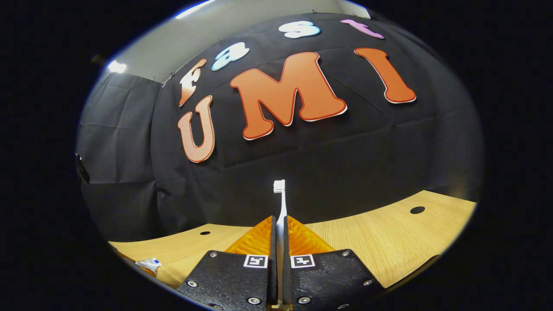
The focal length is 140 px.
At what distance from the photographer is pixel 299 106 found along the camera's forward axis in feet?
1.252

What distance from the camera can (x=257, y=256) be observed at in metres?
0.066

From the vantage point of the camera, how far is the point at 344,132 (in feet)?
1.172

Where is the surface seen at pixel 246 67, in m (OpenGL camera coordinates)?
(-0.120, 0.415, -0.425)

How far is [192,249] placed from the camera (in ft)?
0.993

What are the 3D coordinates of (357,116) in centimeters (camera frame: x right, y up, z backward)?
(23.4, 14.3, -33.8)

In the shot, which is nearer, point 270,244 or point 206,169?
point 270,244

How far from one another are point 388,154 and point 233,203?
59.3cm

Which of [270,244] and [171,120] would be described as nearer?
[270,244]

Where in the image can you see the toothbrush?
(281, 220)

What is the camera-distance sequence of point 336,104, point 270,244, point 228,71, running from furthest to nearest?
point 228,71, point 336,104, point 270,244

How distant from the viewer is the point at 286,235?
103 millimetres

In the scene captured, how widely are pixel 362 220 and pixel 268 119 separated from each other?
453 mm

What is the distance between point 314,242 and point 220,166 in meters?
0.497

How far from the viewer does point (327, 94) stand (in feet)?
1.153

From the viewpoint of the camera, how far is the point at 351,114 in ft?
1.125

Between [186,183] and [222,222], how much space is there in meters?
0.304

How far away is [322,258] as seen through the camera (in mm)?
60
